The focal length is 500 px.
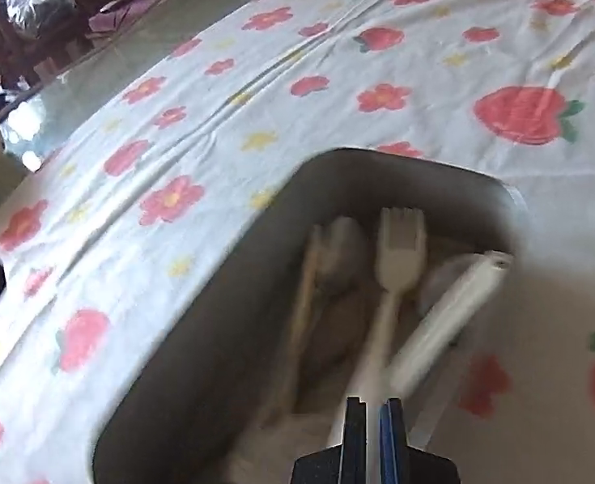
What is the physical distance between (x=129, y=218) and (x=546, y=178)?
304 mm

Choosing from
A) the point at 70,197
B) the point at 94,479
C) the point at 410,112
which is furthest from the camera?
the point at 70,197

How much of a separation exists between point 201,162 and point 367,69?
0.169 m

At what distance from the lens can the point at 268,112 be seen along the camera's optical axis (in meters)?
0.426

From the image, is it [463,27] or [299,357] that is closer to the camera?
[299,357]

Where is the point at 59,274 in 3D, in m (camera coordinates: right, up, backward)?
(-0.189, -0.021, -0.361)

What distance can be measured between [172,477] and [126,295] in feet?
0.452

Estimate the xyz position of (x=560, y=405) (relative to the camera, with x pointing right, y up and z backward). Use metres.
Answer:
(0.116, -0.072, -0.190)

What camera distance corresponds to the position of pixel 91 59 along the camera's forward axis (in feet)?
2.416

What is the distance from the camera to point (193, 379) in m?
0.231

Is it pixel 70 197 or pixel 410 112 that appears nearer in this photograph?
pixel 410 112

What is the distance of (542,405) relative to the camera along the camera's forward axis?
19.3 centimetres

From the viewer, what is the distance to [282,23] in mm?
572

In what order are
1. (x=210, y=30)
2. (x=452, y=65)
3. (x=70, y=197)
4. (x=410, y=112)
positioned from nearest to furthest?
1. (x=410, y=112)
2. (x=452, y=65)
3. (x=70, y=197)
4. (x=210, y=30)

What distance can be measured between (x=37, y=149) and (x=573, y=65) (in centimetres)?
58.9

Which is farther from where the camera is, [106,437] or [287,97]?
[287,97]

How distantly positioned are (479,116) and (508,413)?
0.227 m

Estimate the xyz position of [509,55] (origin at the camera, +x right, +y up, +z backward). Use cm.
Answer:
(18.2, 17.1, -39.4)

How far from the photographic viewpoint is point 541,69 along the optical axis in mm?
370

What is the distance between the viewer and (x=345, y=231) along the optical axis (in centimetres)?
27.5

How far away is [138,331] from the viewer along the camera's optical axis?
29.6 cm

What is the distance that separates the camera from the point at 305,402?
9.05 inches

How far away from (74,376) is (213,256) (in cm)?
11.9
